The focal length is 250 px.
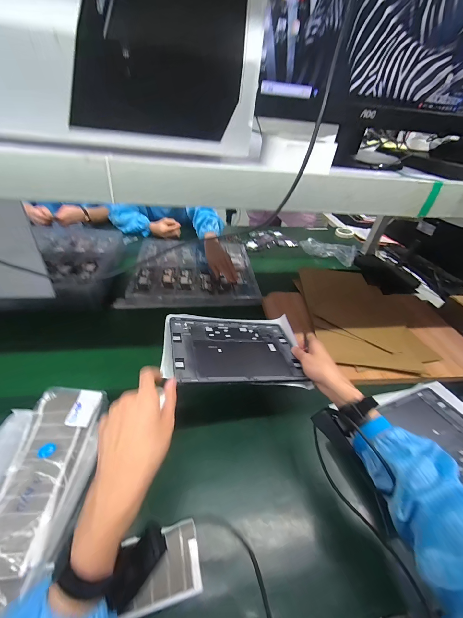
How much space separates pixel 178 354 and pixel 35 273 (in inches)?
18.32

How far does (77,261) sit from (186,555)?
2.702ft

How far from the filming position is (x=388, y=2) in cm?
34.7

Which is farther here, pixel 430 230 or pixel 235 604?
pixel 430 230

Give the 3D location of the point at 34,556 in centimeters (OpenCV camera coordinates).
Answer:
(-27.0, 33.8, 34.0)

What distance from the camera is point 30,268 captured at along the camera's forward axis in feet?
1.99

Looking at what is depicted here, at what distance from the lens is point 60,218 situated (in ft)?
3.52

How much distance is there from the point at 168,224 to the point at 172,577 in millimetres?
1136

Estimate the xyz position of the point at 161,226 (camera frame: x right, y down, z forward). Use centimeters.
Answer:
(-32.0, -38.1, 114.5)

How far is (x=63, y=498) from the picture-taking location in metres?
0.39

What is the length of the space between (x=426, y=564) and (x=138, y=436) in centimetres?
36.4

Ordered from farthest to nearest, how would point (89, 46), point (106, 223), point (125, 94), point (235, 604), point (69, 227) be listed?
point (106, 223), point (69, 227), point (235, 604), point (125, 94), point (89, 46)

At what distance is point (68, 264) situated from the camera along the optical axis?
79.8cm

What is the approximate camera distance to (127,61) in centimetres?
25.5

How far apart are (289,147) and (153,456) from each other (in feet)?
1.33

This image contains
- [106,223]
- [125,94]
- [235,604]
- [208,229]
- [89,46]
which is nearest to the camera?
[89,46]

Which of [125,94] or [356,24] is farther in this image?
[356,24]

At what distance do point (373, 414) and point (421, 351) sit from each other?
1.494 feet

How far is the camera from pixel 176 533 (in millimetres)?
386

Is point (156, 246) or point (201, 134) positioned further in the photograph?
point (156, 246)

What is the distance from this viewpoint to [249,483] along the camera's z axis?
0.44 meters

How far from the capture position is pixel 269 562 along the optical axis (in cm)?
37.2

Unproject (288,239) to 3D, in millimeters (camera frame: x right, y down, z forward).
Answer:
(292, -361, 1285)
